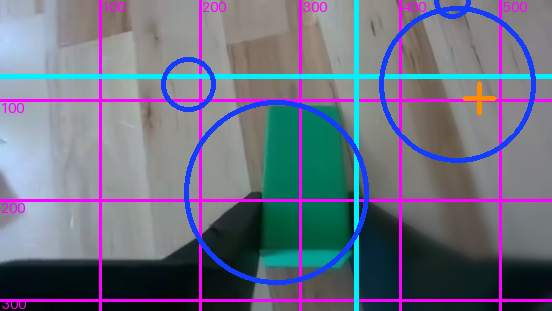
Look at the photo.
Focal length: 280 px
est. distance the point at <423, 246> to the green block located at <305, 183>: 43 mm.
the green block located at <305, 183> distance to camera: 98 mm.
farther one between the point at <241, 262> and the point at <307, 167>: The point at <307, 167>.
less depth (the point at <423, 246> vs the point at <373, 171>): The point at <423, 246>.
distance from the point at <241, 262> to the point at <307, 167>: 45 mm.
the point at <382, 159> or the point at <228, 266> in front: The point at <228, 266>.
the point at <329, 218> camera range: 92 mm.
